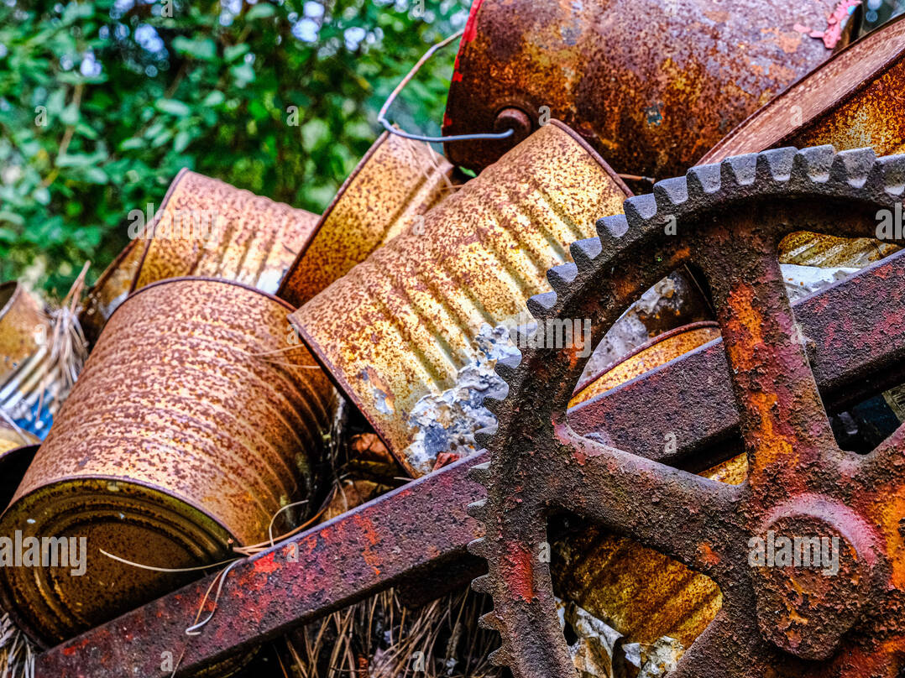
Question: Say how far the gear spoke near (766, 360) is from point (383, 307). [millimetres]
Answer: About 252 millimetres

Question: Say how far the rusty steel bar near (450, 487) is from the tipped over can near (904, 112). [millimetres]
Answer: About 286 millimetres

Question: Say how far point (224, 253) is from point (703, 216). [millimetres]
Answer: About 436 millimetres

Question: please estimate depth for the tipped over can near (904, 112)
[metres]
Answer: About 0.641 metres

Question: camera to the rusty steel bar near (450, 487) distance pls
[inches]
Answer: About 25.1 inches

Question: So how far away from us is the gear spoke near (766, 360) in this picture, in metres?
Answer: About 0.536 metres

